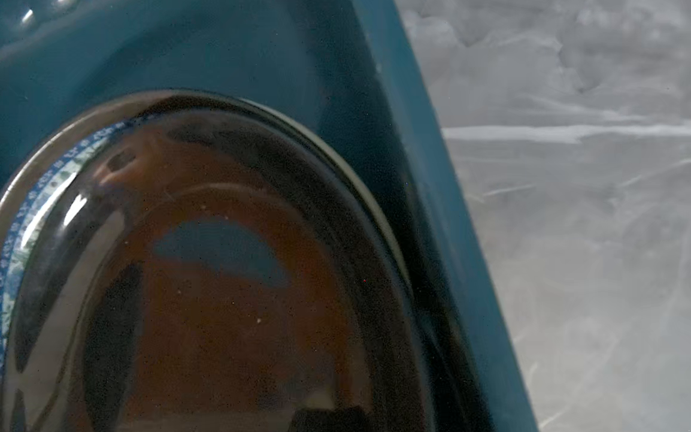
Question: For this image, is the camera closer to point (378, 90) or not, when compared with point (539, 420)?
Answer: Yes.

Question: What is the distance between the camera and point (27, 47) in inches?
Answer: 6.5 inches.

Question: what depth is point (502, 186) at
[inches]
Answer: 5.8 inches.

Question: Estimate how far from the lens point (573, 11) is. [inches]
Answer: 5.8 inches.

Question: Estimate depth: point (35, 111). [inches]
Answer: 6.5 inches.

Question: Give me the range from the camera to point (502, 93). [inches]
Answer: 5.9 inches.

